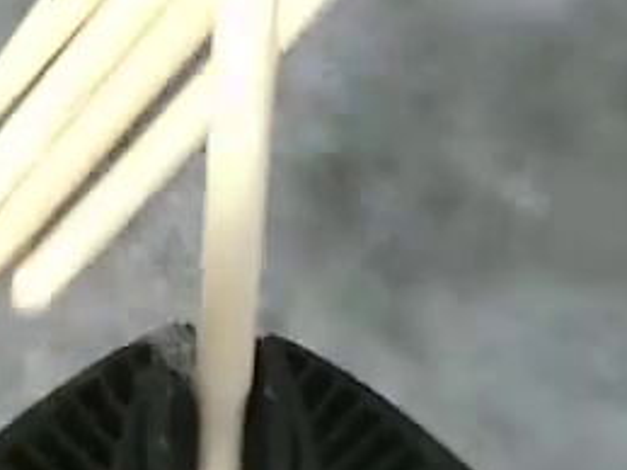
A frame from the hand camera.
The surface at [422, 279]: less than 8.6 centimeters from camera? no
